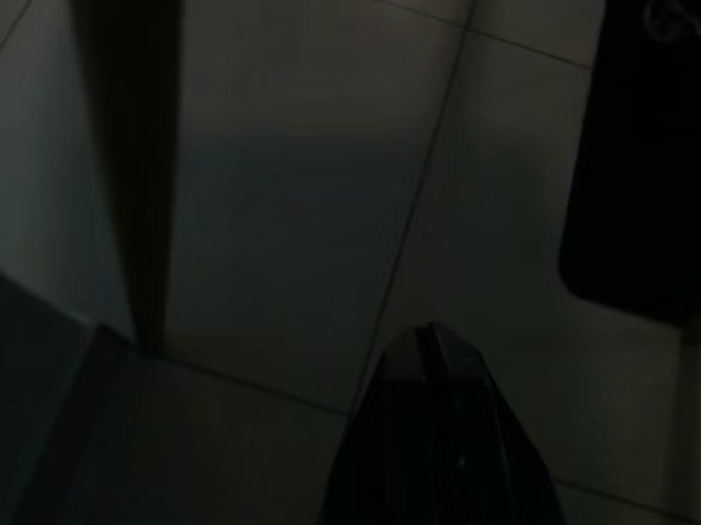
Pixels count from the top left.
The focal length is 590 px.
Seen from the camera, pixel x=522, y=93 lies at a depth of 85.6 centimetres.
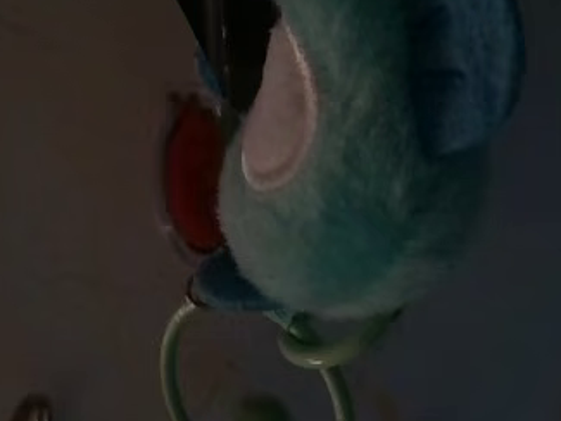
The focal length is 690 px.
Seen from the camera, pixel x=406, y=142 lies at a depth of 6.0 centimetres.
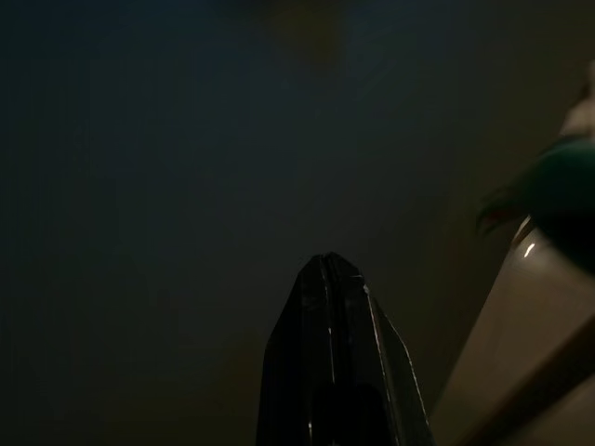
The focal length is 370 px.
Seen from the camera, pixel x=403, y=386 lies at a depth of 6.9 centimetres.
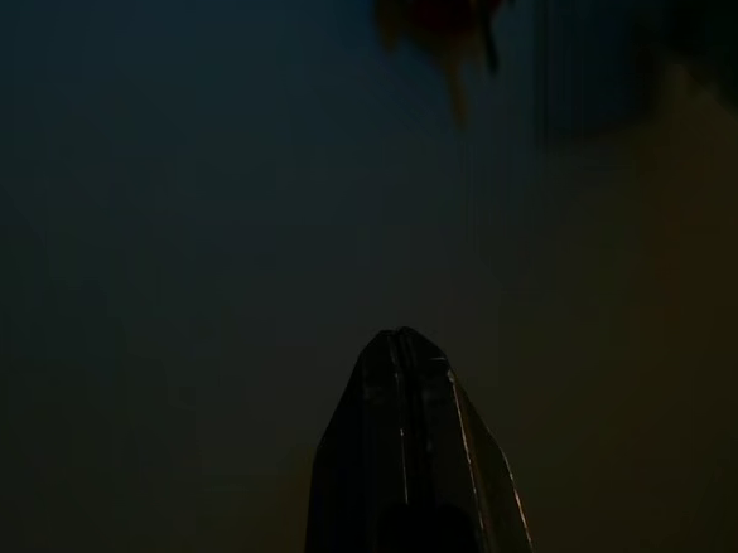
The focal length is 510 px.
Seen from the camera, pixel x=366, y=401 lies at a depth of 8.1 centimetres.
